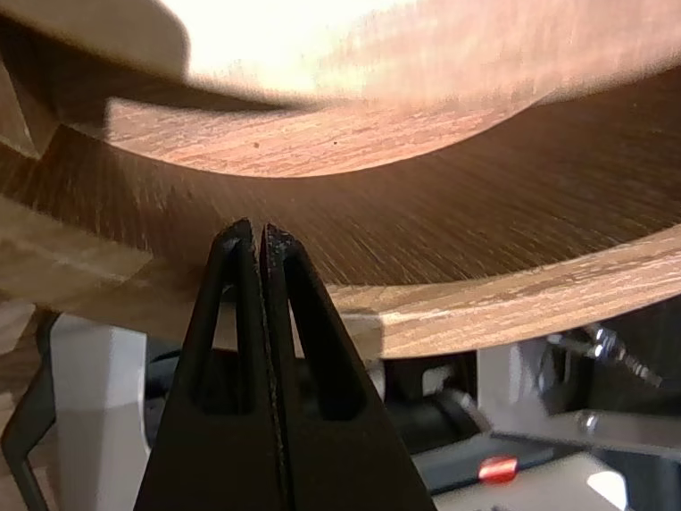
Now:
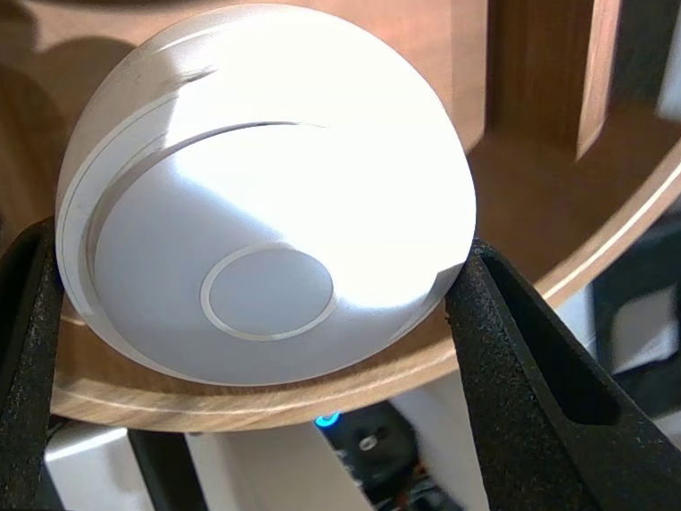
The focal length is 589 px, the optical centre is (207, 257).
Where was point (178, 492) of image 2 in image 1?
out of view
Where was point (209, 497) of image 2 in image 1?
out of view
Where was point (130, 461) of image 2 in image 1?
out of view
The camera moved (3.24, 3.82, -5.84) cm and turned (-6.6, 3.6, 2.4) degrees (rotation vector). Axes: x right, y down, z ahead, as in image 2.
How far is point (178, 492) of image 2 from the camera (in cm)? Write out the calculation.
In image 1: out of view, so can't triangulate
Depth by eye ≈ 35.8 cm
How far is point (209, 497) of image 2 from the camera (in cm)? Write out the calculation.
In image 1: out of view, so can't triangulate
Depth by eye ≈ 36.3 cm
